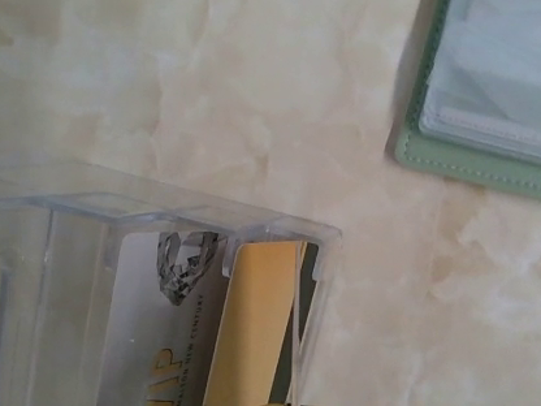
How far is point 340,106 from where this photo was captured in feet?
0.609

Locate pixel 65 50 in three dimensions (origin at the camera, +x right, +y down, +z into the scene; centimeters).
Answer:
(-7.7, -5.7, 20.0)

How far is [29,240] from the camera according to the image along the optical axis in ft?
0.690

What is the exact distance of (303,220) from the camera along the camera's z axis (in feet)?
0.629

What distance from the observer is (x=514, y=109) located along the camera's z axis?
16.6cm

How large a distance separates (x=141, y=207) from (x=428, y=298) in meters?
0.115

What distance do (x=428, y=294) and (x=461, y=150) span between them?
0.177 ft

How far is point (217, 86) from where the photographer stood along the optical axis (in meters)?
0.192

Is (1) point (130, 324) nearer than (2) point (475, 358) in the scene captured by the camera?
Yes

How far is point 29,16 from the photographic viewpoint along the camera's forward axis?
7.91 inches

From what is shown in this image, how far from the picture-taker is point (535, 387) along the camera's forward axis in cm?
18.4

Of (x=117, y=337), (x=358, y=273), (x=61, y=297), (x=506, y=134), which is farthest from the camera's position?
(x=61, y=297)

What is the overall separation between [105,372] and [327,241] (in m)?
0.091

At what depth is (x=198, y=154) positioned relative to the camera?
19.6 centimetres

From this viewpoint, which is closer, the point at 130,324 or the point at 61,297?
the point at 130,324

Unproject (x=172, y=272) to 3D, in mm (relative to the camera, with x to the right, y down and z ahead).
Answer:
(-27, 20, 143)

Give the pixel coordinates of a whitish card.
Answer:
(297, 362)

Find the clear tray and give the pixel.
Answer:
(16,259)

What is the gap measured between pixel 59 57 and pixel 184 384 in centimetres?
13.0
